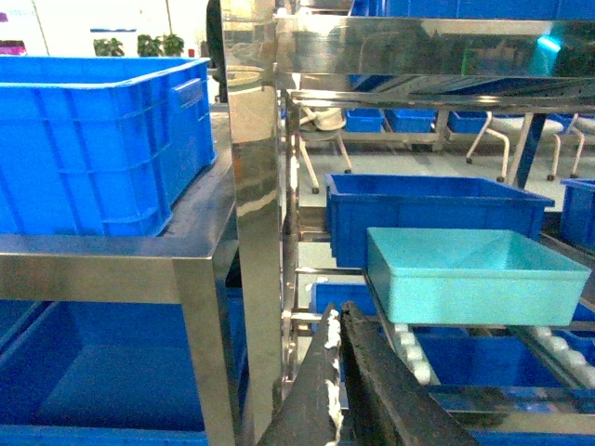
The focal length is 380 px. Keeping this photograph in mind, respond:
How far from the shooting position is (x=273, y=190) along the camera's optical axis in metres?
0.321

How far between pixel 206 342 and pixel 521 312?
0.506 metres

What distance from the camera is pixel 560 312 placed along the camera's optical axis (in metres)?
0.614

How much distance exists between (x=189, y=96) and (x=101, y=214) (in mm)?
224

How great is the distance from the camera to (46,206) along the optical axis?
1.261 feet

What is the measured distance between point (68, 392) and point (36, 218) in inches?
20.41

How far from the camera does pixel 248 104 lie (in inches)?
11.27

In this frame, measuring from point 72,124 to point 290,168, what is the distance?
0.729m

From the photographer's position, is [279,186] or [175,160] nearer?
[279,186]

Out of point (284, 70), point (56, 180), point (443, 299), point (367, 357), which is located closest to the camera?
point (367, 357)

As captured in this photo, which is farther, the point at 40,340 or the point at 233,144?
the point at 40,340

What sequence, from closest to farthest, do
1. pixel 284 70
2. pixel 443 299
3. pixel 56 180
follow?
pixel 284 70, pixel 56 180, pixel 443 299

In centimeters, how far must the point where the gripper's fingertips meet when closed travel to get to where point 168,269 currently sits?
29.7

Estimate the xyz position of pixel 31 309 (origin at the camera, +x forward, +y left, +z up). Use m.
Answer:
(0.776, 0.570, -0.162)

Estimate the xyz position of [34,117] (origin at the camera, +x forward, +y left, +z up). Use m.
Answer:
(0.343, 0.249, 0.106)

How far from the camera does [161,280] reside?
0.367 m

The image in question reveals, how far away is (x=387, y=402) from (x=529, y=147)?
3.954ft

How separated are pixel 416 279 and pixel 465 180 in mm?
695

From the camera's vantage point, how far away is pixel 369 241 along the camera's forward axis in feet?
2.598

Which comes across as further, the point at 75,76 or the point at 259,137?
the point at 75,76

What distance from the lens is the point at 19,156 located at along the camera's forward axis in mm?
361

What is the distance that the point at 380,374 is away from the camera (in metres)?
0.072

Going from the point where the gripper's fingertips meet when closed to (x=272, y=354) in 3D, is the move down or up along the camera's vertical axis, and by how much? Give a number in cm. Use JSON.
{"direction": "down", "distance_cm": 10.9}

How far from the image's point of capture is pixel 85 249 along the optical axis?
370 mm

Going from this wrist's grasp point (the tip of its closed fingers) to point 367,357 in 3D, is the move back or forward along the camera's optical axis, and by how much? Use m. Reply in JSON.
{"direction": "back", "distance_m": 0.023}

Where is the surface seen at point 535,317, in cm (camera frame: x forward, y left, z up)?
(61.7, -38.0, -14.1)

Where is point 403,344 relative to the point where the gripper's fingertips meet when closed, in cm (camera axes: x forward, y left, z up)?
(46.8, -14.0, -14.8)
